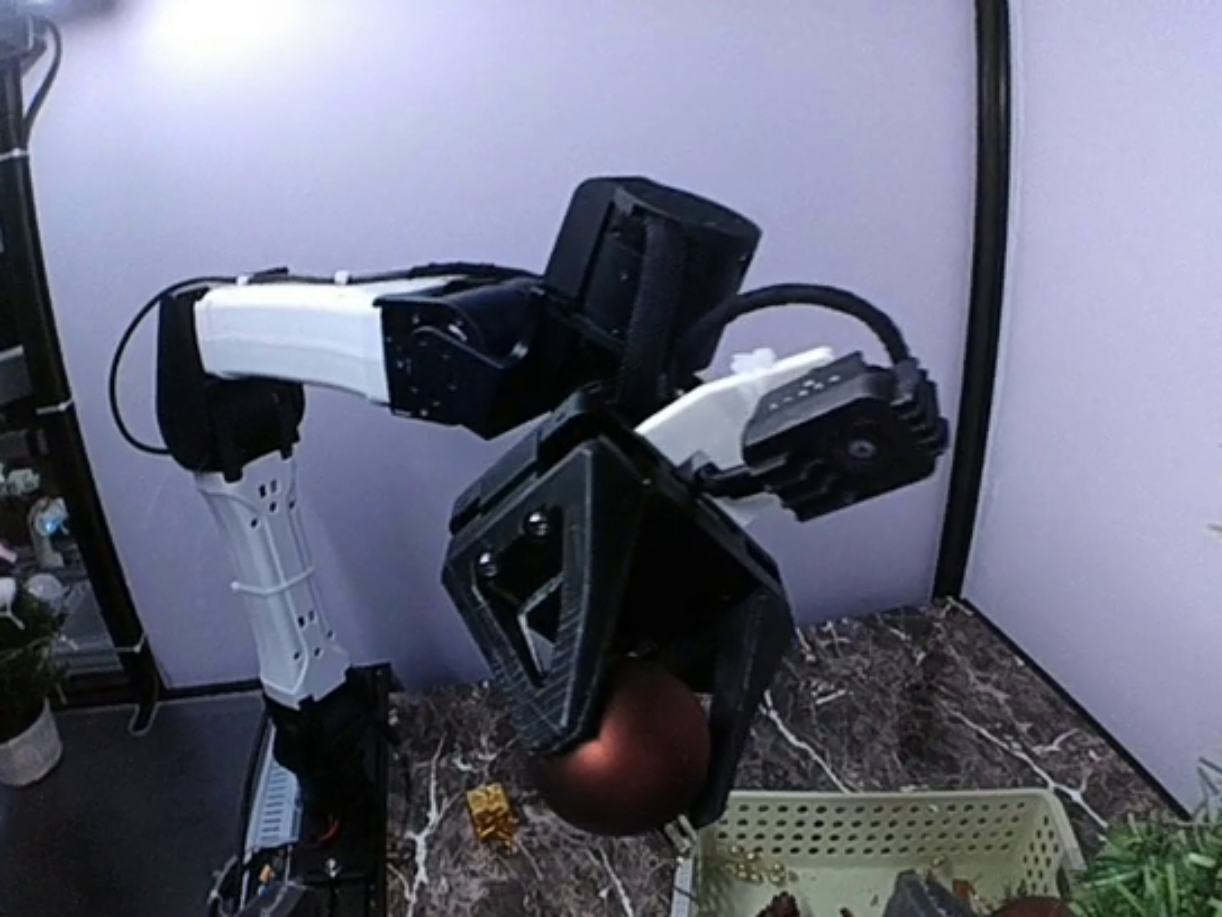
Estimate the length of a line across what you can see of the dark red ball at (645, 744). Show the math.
Actual size ≈ 4.5 cm
Endpoints: (571, 824), (693, 695)
Size in the image = √((693 − 571)² + (824 − 695)²) = 178 px
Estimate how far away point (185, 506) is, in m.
0.714
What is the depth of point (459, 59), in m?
0.589
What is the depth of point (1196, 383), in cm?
53.6
